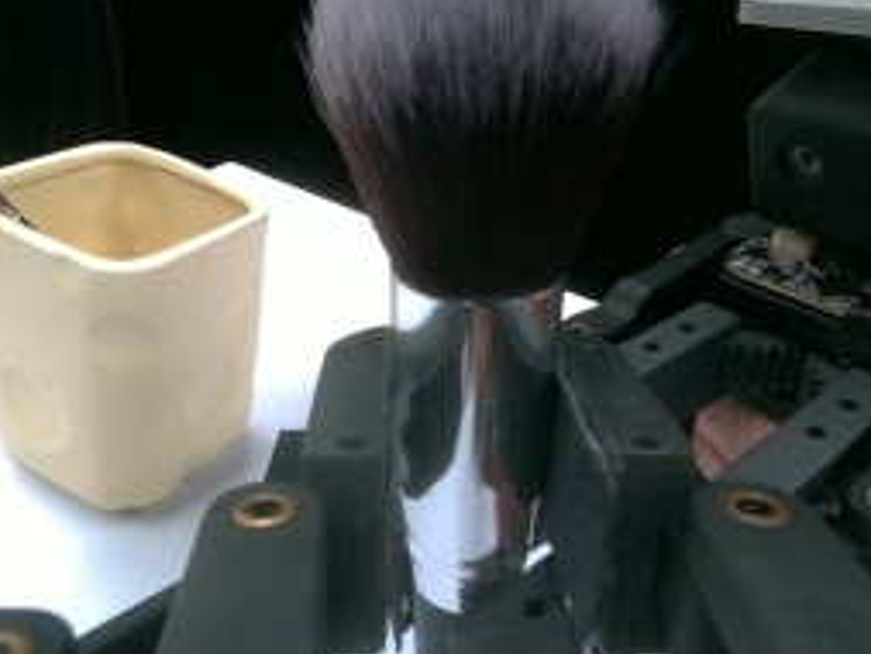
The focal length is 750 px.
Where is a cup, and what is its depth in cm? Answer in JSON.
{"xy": [115, 294], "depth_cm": 22.0}
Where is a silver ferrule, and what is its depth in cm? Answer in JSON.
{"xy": [473, 352], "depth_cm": 8.3}
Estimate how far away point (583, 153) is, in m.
0.073
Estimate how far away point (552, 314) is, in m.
0.085
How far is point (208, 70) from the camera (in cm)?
120.2
